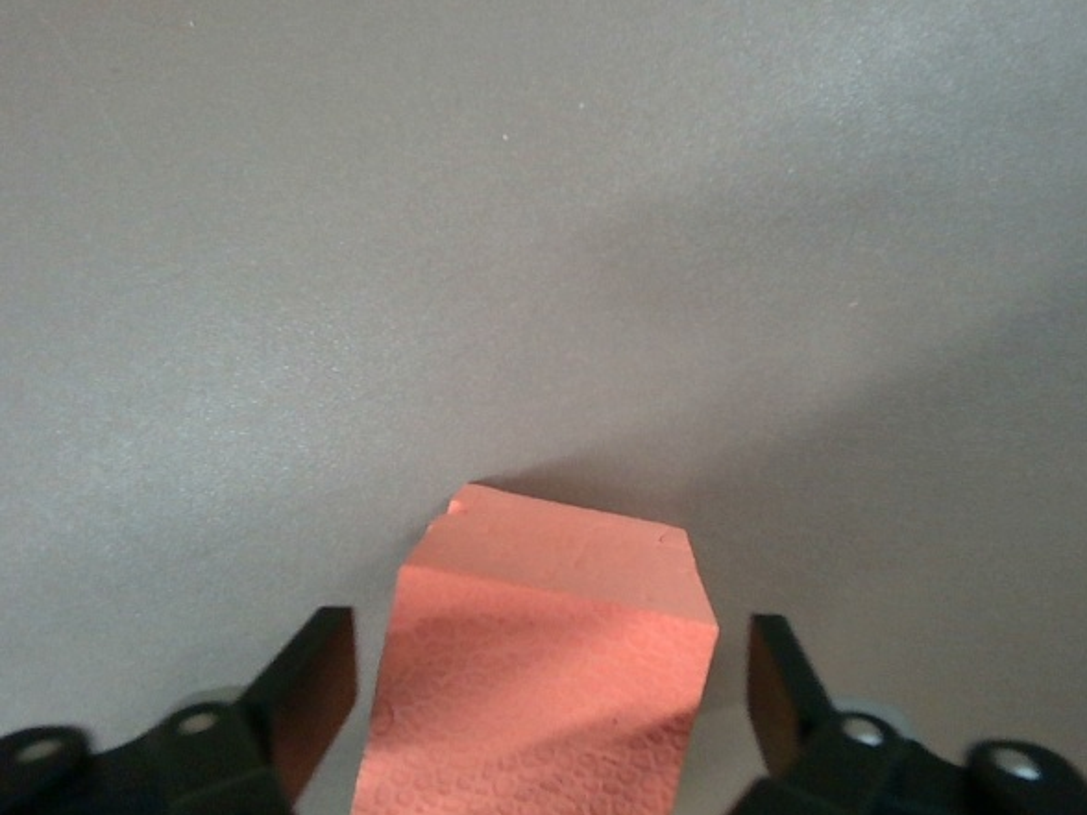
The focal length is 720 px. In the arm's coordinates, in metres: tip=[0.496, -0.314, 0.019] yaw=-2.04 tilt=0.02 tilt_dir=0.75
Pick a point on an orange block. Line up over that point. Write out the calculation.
Orange block: at (548, 679)
Where the gripper would land: (552, 659)
Error right in the image ≈ 0.003 m
Error up in the image ≈ 0.013 m (measured parallel to the ground, though from here the point appears below the landing spot)
Image right, in the arm's axes = (cos(yaw), sin(yaw)) = (cos(-2.04), sin(-2.04)) = (-0.452, -0.892)
Image up, in the arm's axes = (-sin(yaw), cos(yaw)) = (0.892, -0.452)
Move = error right × image right + error up × image up = 0.003 × (-0.452, -0.892) + 0.013 × (0.892, -0.452) = (0.010, -0.009) m
New position = tip + move = (0.496, -0.314) + (0.010, -0.009) = (0.506, -0.323) m
Length of the move = √(0.010² + (-0.009)²) = 0.013 m
Lined up to begin with (within 0.02 m)? 0.013 < 0.02, so yes
